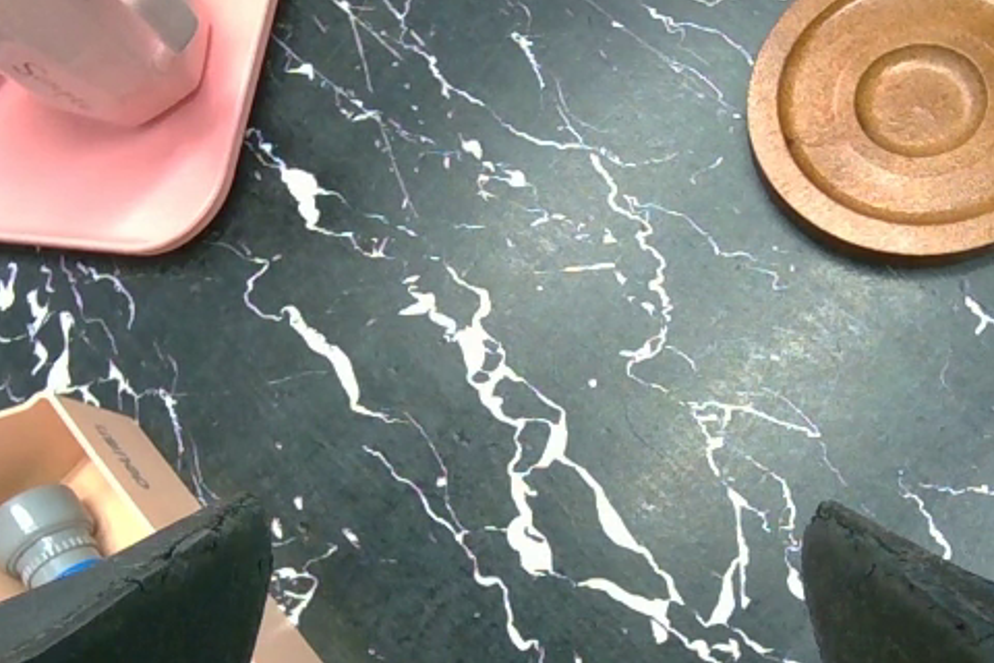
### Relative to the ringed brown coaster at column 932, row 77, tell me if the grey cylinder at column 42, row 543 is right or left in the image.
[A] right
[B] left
[B] left

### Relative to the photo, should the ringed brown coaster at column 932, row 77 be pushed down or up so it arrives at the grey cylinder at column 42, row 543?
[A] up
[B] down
[B] down

